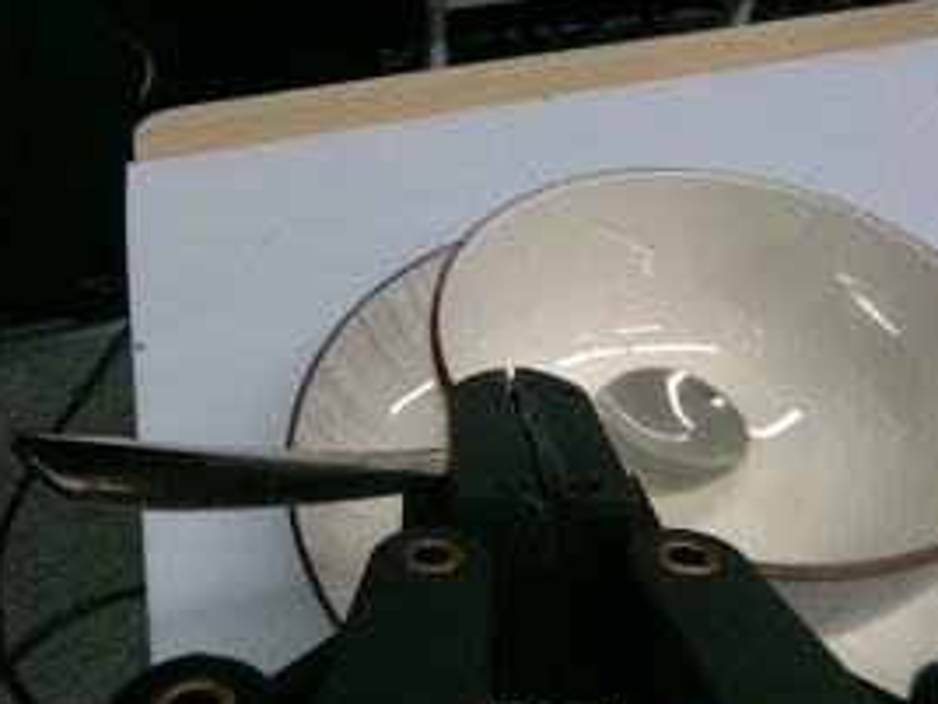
Query: Say the white bowl at <715, 274> is blown leftward. Does it drift toward the middle or the edge of the image?
Result: the middle
Query: If this photo were rotated a quarter turn clockwise, which part would the white bowl at <715, 274> end up in, top or bottom?
Result: bottom
